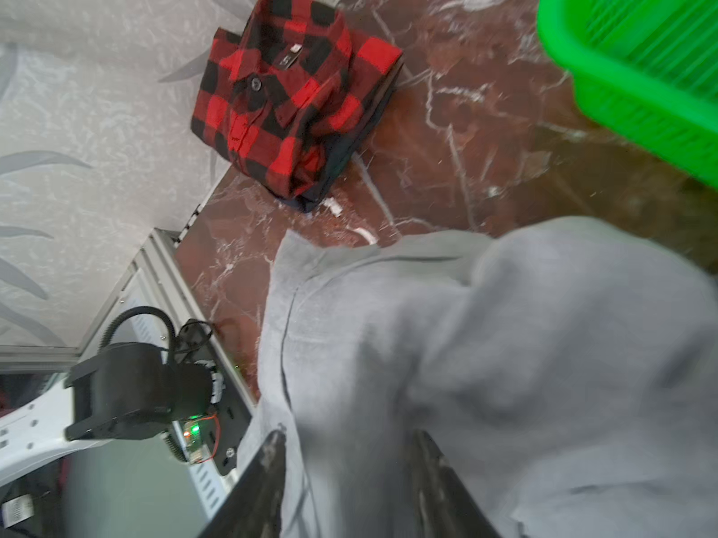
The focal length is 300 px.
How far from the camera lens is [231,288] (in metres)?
0.432

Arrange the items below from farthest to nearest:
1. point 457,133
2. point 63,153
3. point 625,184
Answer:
1. point 63,153
2. point 457,133
3. point 625,184

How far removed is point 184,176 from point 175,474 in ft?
1.466

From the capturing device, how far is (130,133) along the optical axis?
44.9 centimetres

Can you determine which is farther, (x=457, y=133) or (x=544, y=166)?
(x=457, y=133)

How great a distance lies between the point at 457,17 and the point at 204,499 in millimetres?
633

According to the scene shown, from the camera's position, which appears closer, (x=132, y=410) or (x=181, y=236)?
(x=132, y=410)

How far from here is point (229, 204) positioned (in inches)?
18.70

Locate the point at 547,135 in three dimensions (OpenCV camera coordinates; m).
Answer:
(0.177, -0.119, 0.297)

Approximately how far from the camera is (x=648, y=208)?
25.3 centimetres

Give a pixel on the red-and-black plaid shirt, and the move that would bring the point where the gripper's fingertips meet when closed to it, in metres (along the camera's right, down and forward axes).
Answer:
(288, 93), offset (-0.078, -0.244, 0.259)

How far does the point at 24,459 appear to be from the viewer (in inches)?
10.22

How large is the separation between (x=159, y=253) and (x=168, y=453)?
30.8 centimetres

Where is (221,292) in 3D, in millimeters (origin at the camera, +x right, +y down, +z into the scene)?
(-204, 33, 438)

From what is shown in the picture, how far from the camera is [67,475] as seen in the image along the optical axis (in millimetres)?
496

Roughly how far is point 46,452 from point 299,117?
1.270 feet

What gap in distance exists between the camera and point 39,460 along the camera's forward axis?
0.880 feet

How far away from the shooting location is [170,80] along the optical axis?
448mm
